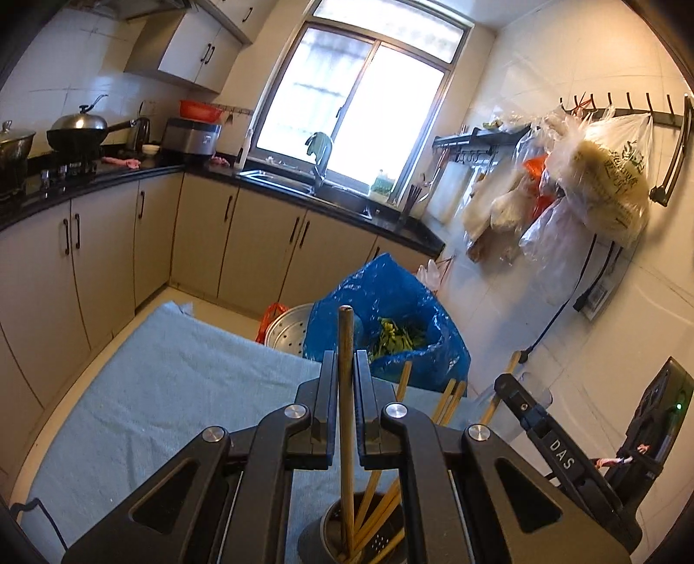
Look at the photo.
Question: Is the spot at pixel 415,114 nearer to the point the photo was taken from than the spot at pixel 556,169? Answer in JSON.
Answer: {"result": false}

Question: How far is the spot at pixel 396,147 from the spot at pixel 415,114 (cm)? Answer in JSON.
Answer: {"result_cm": 30}

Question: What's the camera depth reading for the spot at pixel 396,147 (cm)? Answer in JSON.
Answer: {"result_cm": 164}

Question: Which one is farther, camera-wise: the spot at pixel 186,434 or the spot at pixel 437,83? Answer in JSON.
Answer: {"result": "spot at pixel 437,83"}

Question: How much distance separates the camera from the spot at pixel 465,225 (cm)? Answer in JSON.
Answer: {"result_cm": 95}

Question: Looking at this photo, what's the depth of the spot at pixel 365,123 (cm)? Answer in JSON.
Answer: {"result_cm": 157}

